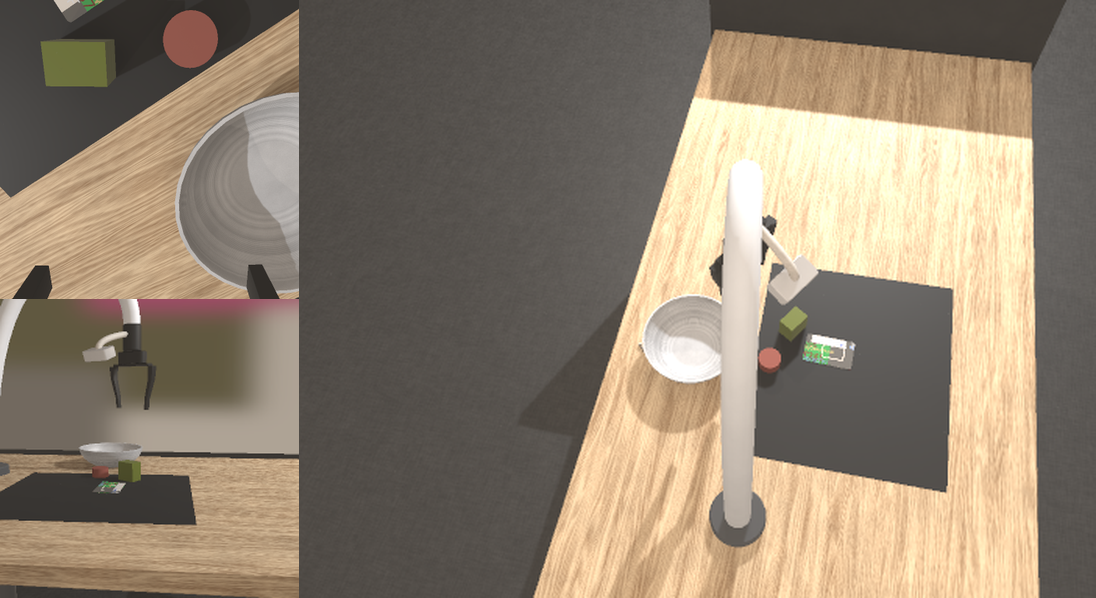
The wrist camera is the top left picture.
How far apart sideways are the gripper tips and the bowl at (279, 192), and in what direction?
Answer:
right 10.8 cm
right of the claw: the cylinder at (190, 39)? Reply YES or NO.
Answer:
YES
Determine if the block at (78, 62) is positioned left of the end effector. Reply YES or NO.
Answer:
YES
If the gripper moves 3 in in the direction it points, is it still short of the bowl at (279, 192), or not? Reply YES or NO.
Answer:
YES
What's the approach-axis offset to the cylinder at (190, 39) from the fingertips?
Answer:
13.6 cm
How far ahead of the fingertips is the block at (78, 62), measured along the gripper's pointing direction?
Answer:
11.4 cm
